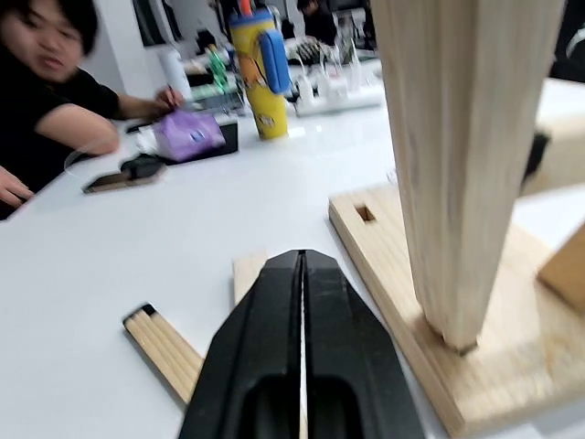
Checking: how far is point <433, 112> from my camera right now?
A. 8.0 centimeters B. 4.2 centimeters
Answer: A
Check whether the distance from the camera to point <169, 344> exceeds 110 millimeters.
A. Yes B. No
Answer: A
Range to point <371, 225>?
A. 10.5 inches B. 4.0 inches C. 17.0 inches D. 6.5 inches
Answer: A
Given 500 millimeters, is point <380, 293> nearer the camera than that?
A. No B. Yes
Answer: B
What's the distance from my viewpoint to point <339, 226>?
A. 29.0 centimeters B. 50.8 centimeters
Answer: A
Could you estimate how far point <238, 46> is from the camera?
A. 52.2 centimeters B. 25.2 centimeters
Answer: A
